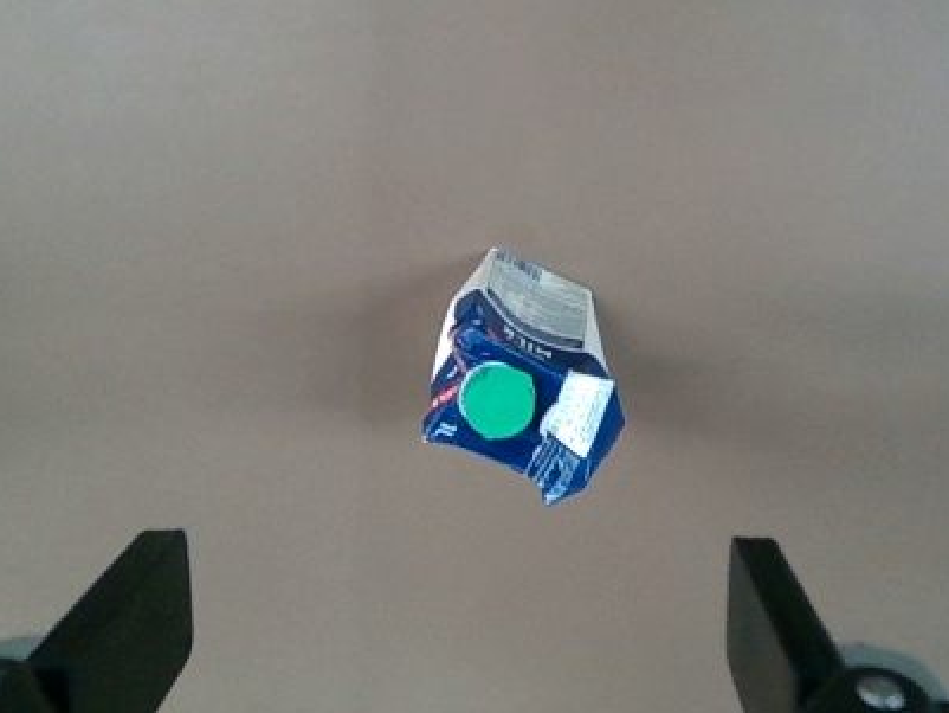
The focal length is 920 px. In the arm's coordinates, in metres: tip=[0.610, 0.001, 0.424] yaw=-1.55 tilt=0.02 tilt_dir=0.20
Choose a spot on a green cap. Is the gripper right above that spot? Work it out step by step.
Green cap: at (500, 389)
Going straight down, the gripper lands at: (507, 258)
Gap right in the image ≈ -0.001 m
Gap up in the image ≈ -0.035 m
Image right, in the arm's axes = (cos(yaw), sin(yaw)) = (cos(-1.55), sin(-1.55)) = (0.021, -1.000)
Image up, in the arm's axes = (-sin(yaw), cos(yaw)) = (1.000, 0.021)
Move = gap right × image right + gap up × image up = -0.001 × (0.021, -1.000) + (-0.035) × (1.000, 0.021) = (-0.035, 0.000) m
Goal = tip + move = (0.610, 0.001) + (-0.035, 0.000) = (0.575, 0.001) m
Distance to move = √((-0.035)² + 0.000²) = 0.035 m
Lined up (within 0.02 m)? 0.035 ≥ 0.02, so no
